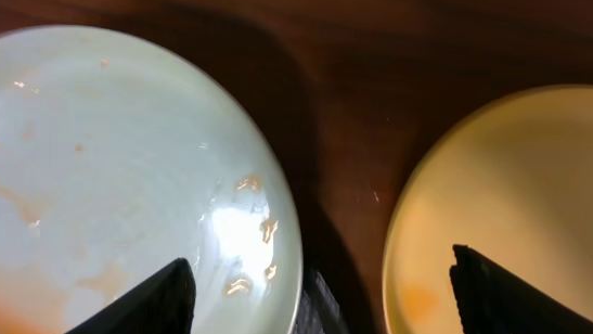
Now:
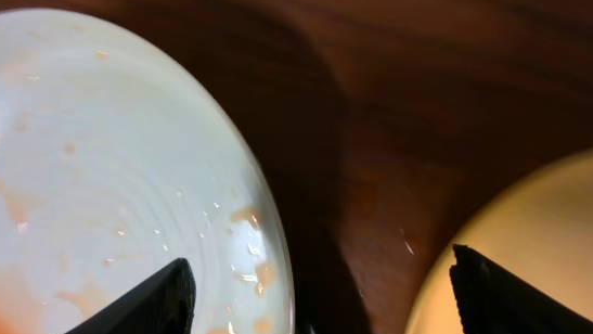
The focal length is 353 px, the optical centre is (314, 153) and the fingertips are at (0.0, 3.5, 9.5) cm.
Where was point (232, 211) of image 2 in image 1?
[236, 181]
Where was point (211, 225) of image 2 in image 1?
[217, 196]
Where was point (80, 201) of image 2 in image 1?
[90, 197]
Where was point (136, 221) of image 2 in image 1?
[149, 204]
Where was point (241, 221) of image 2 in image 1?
[244, 187]
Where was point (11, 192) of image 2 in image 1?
[22, 198]
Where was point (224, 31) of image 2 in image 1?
[202, 37]
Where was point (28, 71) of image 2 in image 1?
[29, 84]
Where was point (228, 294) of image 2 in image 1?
[238, 252]
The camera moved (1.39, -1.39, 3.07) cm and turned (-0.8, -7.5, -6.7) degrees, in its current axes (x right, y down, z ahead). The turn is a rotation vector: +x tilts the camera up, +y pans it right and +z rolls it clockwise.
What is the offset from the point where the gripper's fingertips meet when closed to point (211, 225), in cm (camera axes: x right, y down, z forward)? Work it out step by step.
Match in image 1: (217, 196)
Lens distortion: small
Without the rotation = (217, 196) rotated by (0.8, 7.5, 6.7) degrees = (261, 181)
Disparity in x = 261 - 211 = 50 px
Pixels from centre = 261 - 314 = -53 px
Depth = (focal length * move right - pixels from centre * move ahead) / disparity = (353 * 1.39 - (-53) * 3.07) / 50 = (490.67 - (-162.71)) / 50 = 653.38 / 50 = 13.1 cm
Right of the camera = (x - centre x) * depth / focal length = (211 - 314) * 13.1 / 353 = -3.8 cm
Down from the camera = (y - centre y) * depth / focal length = (225 - 153) * 13.1 / 353 = 2.7 cm
From the fingertips = (right, down, depth) - fingertips = (-3.8, 2.7, 13.1) - (0.0, 3.5, 9.5) = (-3.8, -0.8, 3.6) cm
Between the fingers? no
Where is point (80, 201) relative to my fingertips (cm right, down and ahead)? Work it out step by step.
Match in image 1: (90, 197)
Lens distortion: small
Without the rotation = (90, 197) rotated by (0.8, 7.5, 6.7) degrees = (147, 167)
Disparity in x = 147 - 80 = 67 px
Pixels from centre = 147 - 314 = -167 px
Depth = (focal length * move right - pixels from centre * move ahead) / disparity = (353 * 1.39 - (-167) * 3.07) / 67 = (490.67 - (-512.69)) / 67 = 1003.36 / 67 = 15.0 cm
Right of the camera = (x - centre x) * depth / focal length = (80 - 314) * 15.0 / 353 = -9.9 cm
Down from the camera = (y - centre y) * depth / focal length = (201 - 153) * 15.0 / 353 = 2.0 cm
From the fingertips = (right, down, depth) - fingertips = (-9.9, 2.0, 15.0) - (0.0, 3.5, 9.5) = (-9.9, -1.5, 5.5) cm
Between the fingers? no
